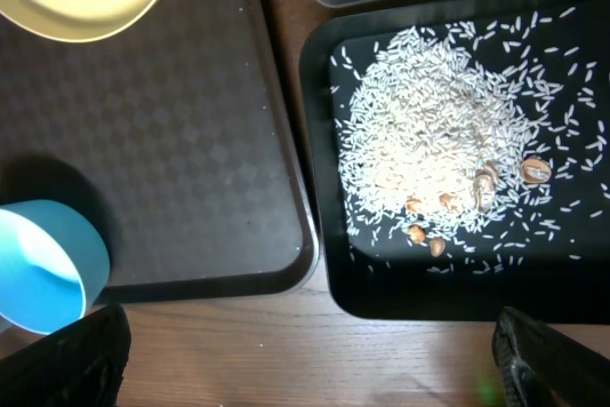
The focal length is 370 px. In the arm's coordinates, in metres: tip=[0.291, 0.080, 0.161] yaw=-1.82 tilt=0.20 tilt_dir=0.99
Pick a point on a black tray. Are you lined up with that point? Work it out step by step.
Black tray: pixel (608, 289)
Spot straight below the gripper: (356, 168)
Gap right in the image ≈ 0.167 m
Gap up in the image ≈ -0.070 m
Image right, in the arm's axes = (cos(yaw), sin(yaw)) = (cos(-1.82), sin(-1.82)) = (-0.247, -0.969)
Image up, in the arm's axes = (-sin(yaw), cos(yaw)) = (0.969, -0.247)
Move = gap right × image right + gap up × image up = 0.167 × (-0.247, -0.969) + (-0.070) × (0.969, -0.247) = (-0.109, -0.145) m
Target = tip + move = (0.291, 0.080) + (-0.109, -0.145) = (0.182, -0.065) m
Length of the move = √((-0.109)² + (-0.145)²) = 0.181 m
Lined up (within 0.02 m)? 0.181 ≥ 0.02, so no
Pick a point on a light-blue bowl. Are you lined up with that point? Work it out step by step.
Light-blue bowl: pixel (31, 249)
Spot straight below the gripper: (356, 168)
Gap right in the image ≈ -0.297 m
Gap up in the image ≈ -0.096 m
Image right, in the arm's axes = (cos(yaw), sin(yaw)) = (cos(-1.82), sin(-1.82)) = (-0.247, -0.969)
Image up, in the arm's axes = (-sin(yaw), cos(yaw)) = (0.969, -0.247)
Move = gap right × image right + gap up × image up = -0.297 × (-0.247, -0.969) + (-0.096) × (0.969, -0.247) = (-0.020, 0.312) m
Target = tip + move = (0.291, 0.080) + (-0.020, 0.312) = (0.271, 0.392) m
Length of the move = √((-0.020)² + 0.312²) = 0.313 m
Lined up (within 0.02 m)? 0.313 ≥ 0.02, so no
